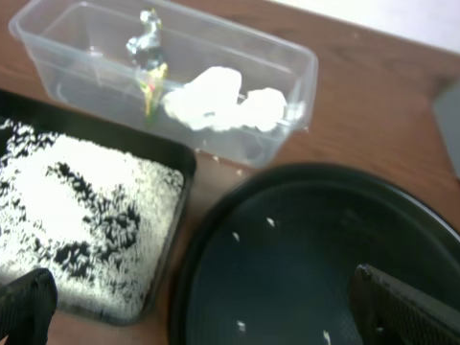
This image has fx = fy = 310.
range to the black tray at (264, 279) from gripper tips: 0.239 metres
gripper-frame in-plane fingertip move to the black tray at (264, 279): right 0.062 metres, then down 0.162 metres
